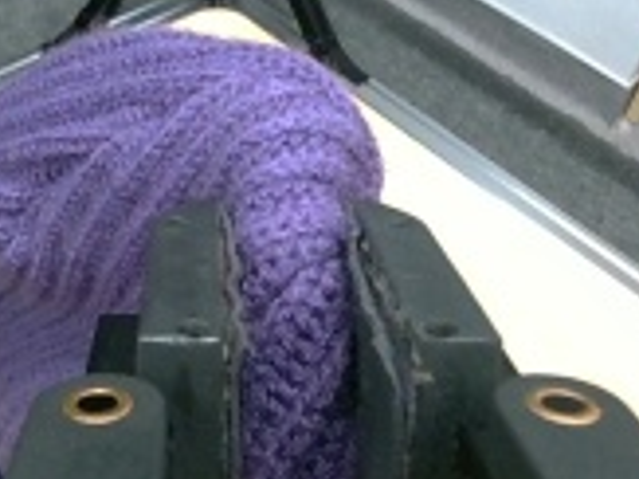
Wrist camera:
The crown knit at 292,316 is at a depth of 95 millimetres.
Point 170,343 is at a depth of 76 millimetres.
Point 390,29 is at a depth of 1634 millimetres.
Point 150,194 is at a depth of 133 millimetres.
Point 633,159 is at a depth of 1474 millimetres.
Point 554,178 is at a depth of 1428 millimetres.
